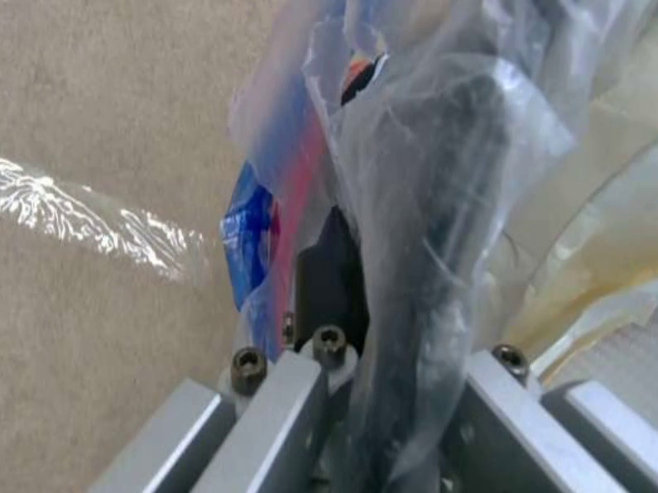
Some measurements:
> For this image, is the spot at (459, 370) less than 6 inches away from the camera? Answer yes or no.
yes
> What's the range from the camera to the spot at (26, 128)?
37.1 centimetres
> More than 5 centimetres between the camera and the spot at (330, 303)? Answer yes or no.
yes
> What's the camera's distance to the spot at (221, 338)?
42.3 centimetres
